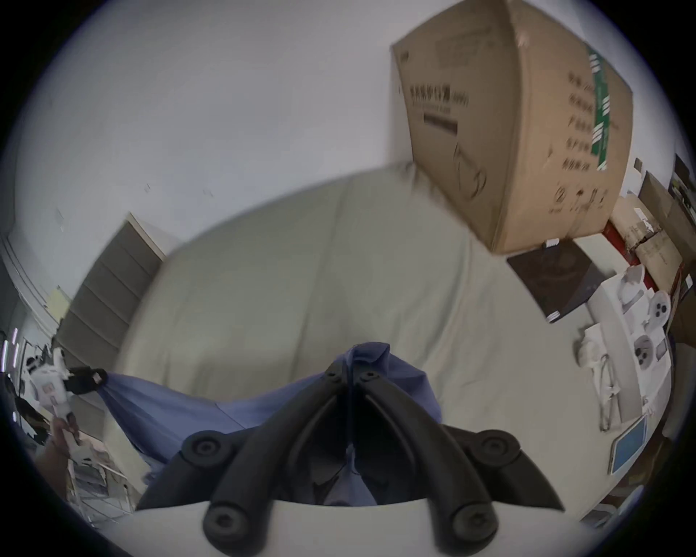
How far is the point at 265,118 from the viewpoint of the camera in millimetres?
585

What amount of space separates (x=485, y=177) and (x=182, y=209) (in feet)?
4.051

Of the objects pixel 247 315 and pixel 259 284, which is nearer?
pixel 247 315

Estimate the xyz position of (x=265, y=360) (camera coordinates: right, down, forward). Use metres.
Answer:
(-0.151, 0.149, 0.340)

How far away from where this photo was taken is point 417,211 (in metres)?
0.507

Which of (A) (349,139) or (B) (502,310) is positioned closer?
(B) (502,310)

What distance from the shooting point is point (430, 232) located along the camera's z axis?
44.2cm

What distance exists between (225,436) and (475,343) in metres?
0.324

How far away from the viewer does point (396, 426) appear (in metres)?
0.057

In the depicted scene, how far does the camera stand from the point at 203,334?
1.378ft

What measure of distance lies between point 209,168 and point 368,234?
2.568ft

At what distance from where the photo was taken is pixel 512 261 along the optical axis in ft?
1.103

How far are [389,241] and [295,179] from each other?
577 millimetres

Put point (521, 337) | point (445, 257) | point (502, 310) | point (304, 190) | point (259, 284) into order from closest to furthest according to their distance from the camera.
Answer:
point (521, 337)
point (502, 310)
point (445, 257)
point (259, 284)
point (304, 190)

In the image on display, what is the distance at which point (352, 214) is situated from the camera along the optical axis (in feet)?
1.865

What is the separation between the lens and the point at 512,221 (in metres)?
0.298

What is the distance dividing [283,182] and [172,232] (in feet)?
2.466

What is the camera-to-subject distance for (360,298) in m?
0.377

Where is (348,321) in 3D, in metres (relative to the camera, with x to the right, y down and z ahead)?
(0.002, 0.073, 0.352)

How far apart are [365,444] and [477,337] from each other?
10.74 inches

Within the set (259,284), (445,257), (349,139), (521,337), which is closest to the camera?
(521,337)

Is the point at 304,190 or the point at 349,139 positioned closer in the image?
the point at 349,139

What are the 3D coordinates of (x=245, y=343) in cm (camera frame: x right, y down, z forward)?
(-21.0, 13.3, 37.6)
